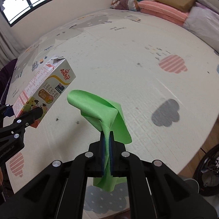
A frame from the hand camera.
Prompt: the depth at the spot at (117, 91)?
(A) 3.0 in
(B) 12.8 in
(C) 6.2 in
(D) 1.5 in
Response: (B)

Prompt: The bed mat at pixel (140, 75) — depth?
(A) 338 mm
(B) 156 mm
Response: (A)

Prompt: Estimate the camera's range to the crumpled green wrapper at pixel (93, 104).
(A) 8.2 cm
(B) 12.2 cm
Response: (B)

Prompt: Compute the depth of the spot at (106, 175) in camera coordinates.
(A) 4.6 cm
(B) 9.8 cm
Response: (B)

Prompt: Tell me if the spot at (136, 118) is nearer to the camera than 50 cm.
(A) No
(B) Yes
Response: (B)

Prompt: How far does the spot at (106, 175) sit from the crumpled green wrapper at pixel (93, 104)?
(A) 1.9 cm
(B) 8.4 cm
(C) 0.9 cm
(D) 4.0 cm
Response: (B)

